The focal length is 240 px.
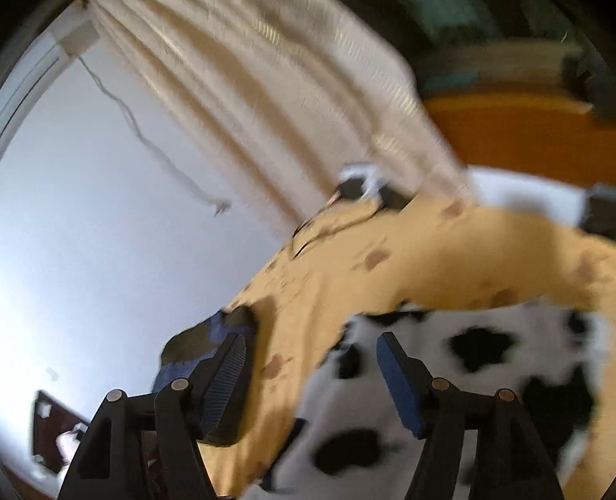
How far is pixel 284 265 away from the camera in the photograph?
510 mm

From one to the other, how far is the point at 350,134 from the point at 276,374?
1.215 ft

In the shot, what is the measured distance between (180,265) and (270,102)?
841mm

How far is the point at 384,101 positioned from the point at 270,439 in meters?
0.494

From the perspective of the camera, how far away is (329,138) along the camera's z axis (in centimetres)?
53.1

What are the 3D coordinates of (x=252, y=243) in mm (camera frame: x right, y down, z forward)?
(-274, -33, 1189)

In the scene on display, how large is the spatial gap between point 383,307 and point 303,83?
0.337 metres

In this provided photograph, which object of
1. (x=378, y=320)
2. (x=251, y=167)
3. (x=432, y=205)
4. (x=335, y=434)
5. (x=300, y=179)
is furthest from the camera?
(x=251, y=167)

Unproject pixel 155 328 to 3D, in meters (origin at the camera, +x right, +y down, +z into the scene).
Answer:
(-0.789, 0.384, 1.014)

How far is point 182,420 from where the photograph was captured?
0.050m

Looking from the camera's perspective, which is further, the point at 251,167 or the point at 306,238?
the point at 251,167

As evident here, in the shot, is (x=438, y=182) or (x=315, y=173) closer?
(x=438, y=182)

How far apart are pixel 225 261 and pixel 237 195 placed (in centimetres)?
32.5

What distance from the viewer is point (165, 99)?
0.661 meters

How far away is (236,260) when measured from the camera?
1170mm

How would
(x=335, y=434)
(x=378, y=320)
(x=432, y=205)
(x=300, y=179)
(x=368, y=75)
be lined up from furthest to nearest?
(x=300, y=179) > (x=432, y=205) > (x=368, y=75) > (x=378, y=320) > (x=335, y=434)

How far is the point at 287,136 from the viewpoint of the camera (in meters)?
0.570

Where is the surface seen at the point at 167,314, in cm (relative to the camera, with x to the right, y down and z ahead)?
(-71.0, 31.0, 103.8)

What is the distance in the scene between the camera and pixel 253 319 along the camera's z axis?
1.338 feet

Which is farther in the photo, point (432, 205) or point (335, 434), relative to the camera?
point (432, 205)

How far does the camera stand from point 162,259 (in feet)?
3.209

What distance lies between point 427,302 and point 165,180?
107.0cm

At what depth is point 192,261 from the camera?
1056mm
